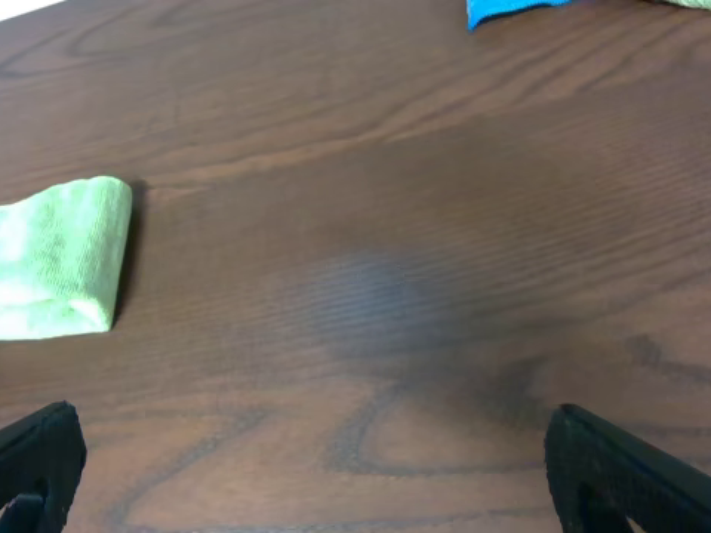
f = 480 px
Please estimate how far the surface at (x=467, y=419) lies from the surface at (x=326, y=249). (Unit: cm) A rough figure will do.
14
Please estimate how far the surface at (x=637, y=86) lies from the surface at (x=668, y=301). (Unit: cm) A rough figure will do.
16
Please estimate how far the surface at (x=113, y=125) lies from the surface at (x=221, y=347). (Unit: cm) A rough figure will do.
25
